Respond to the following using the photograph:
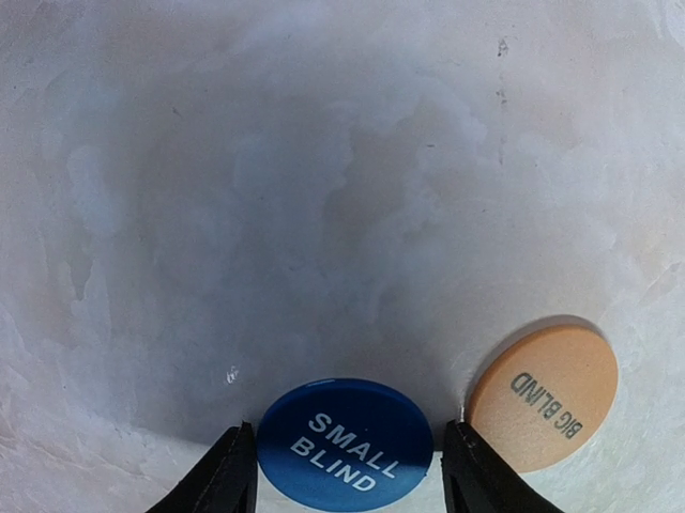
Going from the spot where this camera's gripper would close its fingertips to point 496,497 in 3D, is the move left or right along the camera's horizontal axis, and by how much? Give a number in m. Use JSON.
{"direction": "right", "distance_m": 0.028}

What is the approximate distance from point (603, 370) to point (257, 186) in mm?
106

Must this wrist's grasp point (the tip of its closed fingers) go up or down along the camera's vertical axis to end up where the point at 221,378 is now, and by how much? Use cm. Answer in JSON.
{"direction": "up", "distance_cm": 1.9}

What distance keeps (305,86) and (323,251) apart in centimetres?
3.7

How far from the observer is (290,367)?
0.09m

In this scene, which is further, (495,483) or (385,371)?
(385,371)

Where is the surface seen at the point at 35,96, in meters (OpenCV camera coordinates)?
(-0.089, -0.047, 0.077)

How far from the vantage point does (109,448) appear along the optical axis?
100 millimetres

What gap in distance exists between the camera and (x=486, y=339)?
0.09m

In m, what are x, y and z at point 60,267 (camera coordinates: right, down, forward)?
(-0.081, 0.003, 0.087)

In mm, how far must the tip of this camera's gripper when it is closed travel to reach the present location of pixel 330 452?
6

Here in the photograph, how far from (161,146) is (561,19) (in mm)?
104

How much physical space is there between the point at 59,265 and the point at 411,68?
107 millimetres

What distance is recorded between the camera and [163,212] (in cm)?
8.4

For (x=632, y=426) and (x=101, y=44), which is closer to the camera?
(x=101, y=44)

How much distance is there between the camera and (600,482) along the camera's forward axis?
101 millimetres

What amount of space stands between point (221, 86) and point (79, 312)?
0.243 ft

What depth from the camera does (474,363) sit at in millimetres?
90

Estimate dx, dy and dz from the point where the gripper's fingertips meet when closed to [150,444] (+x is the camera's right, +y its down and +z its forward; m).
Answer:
(-0.062, 0.008, 0.004)

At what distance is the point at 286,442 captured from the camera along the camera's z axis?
0.300 ft

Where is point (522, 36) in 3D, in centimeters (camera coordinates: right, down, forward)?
(4.3, -5.3, 7.3)

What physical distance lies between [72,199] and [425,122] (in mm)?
92

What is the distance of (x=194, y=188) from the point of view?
82 mm

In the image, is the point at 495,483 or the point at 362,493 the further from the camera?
the point at 362,493

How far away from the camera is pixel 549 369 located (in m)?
0.09
